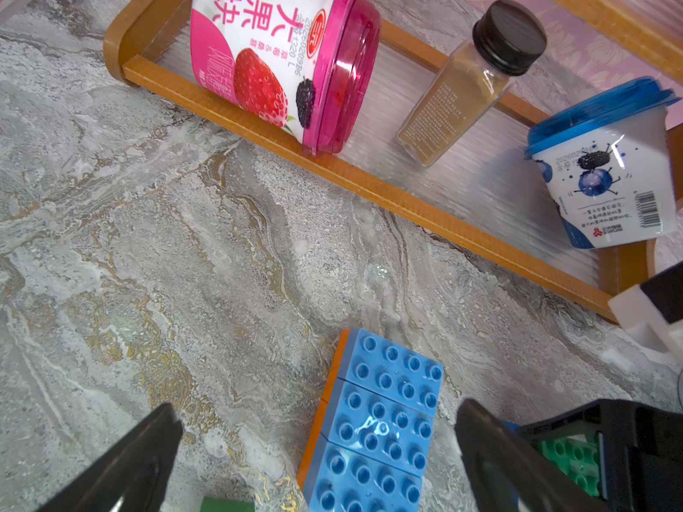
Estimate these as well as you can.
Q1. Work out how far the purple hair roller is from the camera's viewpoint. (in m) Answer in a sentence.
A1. There isn't a purple hair roller in this view.

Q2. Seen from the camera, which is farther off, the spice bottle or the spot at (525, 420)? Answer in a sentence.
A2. When the spice bottle and the spot at (525, 420) are compared by camera distance, the farther is the spot at (525, 420).

